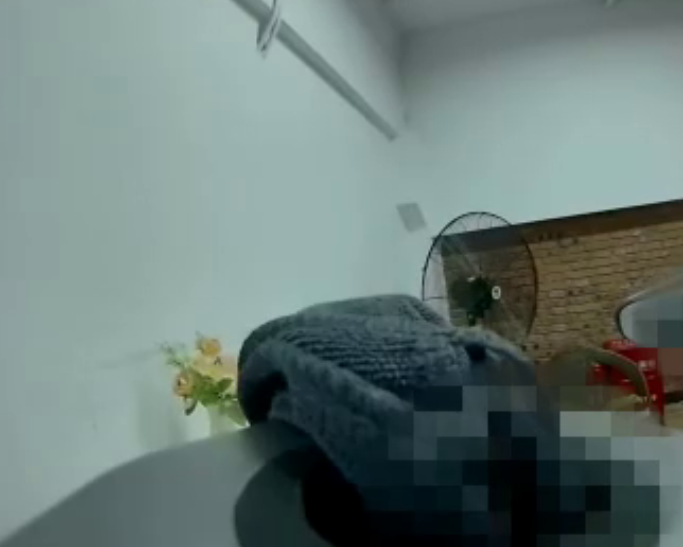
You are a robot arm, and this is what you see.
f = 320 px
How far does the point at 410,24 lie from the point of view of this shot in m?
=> around 1.95 meters
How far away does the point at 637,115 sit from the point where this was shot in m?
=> around 1.24 meters
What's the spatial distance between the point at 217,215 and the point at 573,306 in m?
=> around 2.05 meters
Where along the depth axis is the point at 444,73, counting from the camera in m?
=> around 1.91 meters
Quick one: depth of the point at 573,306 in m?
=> around 1.72 meters
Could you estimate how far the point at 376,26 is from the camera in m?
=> around 1.71 meters
